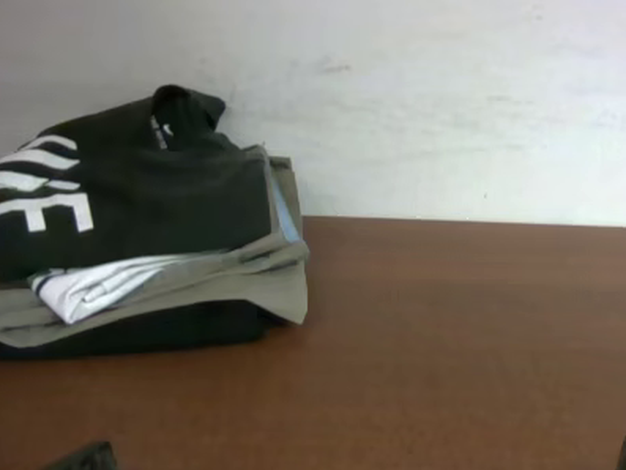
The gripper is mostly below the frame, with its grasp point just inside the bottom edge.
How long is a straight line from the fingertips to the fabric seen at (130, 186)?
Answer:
about 0.399 m
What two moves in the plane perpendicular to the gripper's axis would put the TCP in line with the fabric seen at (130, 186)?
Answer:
left 0.201 m, down 0.040 m
